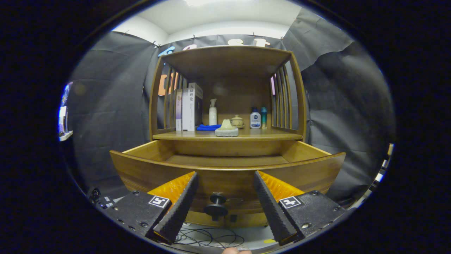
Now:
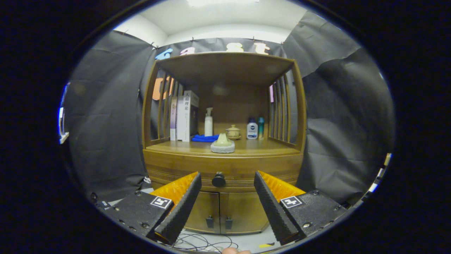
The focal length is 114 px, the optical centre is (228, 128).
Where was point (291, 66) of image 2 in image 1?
[289, 57]
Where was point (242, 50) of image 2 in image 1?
[243, 45]
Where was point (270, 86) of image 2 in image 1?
[271, 77]
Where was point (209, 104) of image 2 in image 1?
[213, 96]
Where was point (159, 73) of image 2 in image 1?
[164, 68]
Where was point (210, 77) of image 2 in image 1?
[213, 70]
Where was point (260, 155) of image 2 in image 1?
[262, 139]
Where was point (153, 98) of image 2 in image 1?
[159, 94]
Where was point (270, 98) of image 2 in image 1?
[271, 90]
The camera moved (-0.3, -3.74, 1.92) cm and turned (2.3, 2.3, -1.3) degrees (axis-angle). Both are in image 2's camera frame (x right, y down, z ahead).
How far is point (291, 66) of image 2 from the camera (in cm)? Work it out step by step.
Match in image 1: (289, 57)
Lens distortion: too large to triangulate
Depth ≈ 33.7 cm
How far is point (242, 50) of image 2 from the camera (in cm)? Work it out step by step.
Match in image 1: (243, 45)
Lens distortion: too large to triangulate
Depth ≈ 92.3 cm
